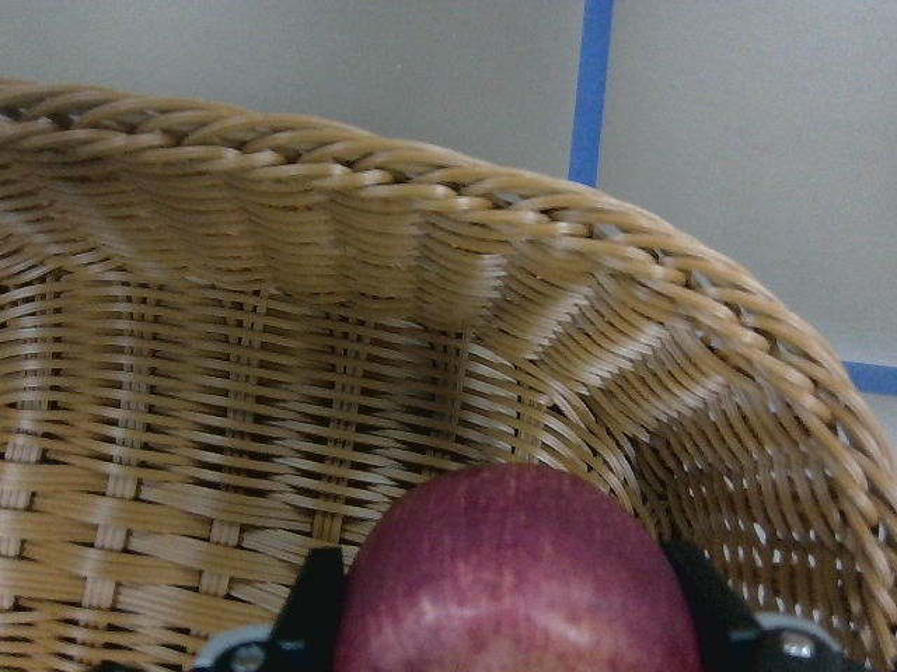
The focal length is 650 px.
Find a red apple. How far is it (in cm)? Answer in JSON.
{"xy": [502, 567], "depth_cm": 12.2}
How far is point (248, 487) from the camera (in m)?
0.200
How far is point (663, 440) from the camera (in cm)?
19.8
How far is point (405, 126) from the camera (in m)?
0.224
